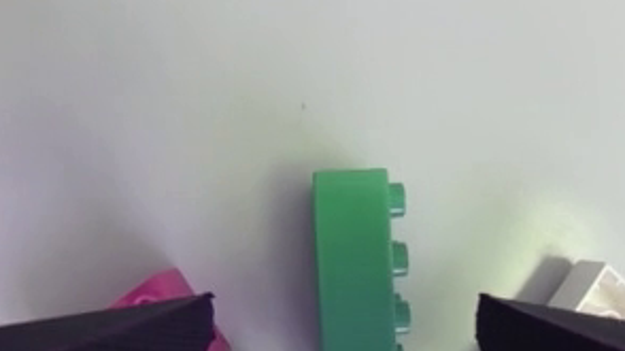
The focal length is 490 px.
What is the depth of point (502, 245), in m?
0.151
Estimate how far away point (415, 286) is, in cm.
14.9
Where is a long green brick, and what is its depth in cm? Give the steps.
Location: (360, 286)
Opposite edges: (318, 292), (397, 288)
Size in pixels = √((397 − 318)² + (292 − 288)²) = 79 px
Actual size ≈ 1.9 cm
Depth = focal length × actual size / size in pixels = 490 × 1.9 / 79 = 11.8 cm
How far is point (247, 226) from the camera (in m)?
0.150
